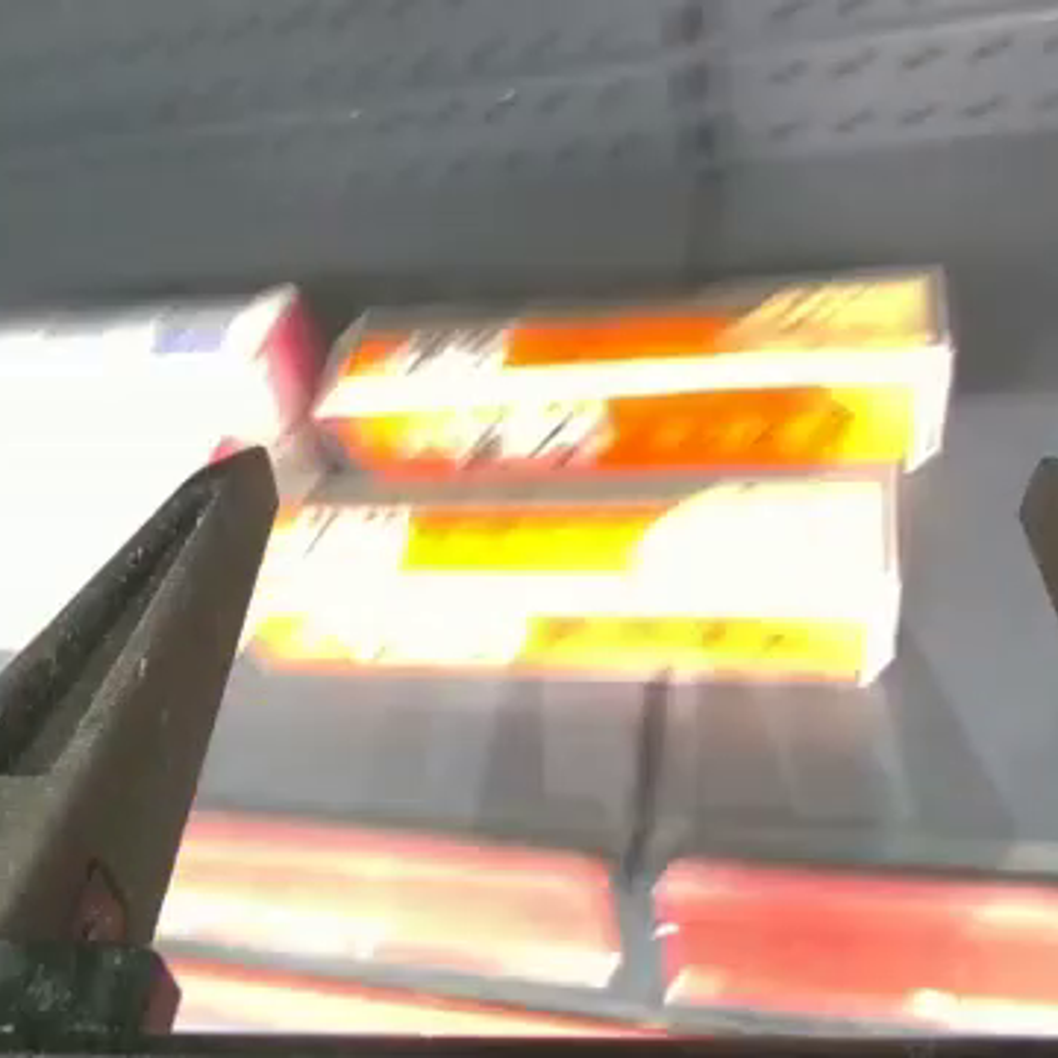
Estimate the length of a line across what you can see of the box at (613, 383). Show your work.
Real size ≈ 19.4 cm
Endpoints: (320, 398), (952, 366)
Size in the image = sqrt((952 - 320)^2 + (398 - 366)^2) = 633 px
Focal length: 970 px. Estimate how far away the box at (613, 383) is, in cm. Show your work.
Distance from the camera = focal length * real size / size in the image = 970 * 19.4 / 633 = 29.7 cm
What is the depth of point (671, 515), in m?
0.256
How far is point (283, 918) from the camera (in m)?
0.292
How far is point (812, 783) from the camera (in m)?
0.258
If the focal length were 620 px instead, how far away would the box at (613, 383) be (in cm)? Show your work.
Distance from the camera = focal length * real size / size in the image = 620 * 19.4 / 633 = 19.0 cm
